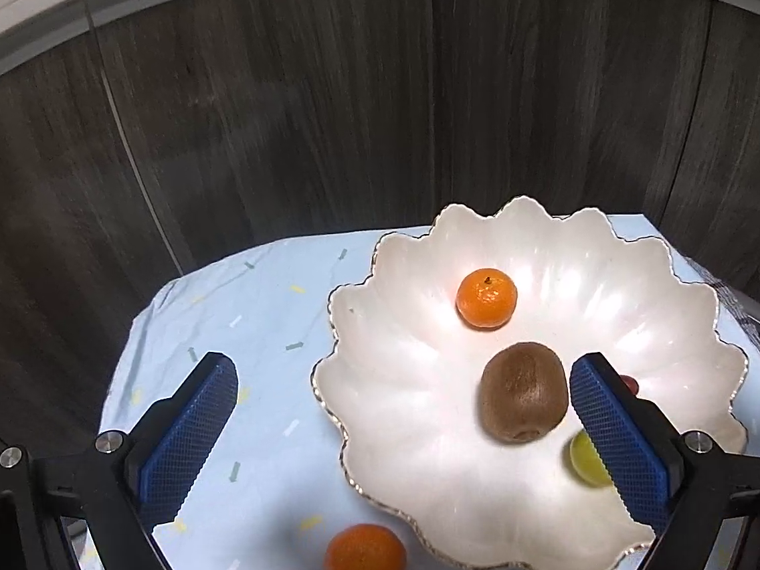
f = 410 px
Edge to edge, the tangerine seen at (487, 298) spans 46 millimetres.
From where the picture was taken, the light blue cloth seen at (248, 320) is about 333 millimetres away.
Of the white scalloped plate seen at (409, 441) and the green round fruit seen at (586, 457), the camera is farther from the white scalloped plate.
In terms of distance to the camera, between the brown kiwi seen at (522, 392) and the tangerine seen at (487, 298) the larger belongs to the tangerine.
